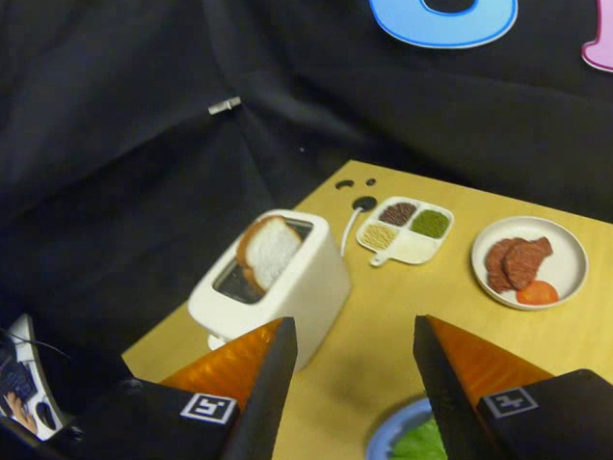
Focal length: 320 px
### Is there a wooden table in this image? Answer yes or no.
yes

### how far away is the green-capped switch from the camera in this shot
The camera can't see the green-capped switch from here.

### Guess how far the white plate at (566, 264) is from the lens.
approx. 16 inches

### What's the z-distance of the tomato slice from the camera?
approx. 15 inches

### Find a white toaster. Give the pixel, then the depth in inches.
(279, 289), 14 inches

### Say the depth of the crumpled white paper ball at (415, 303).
I don't see any crumpled white paper ball in this image.

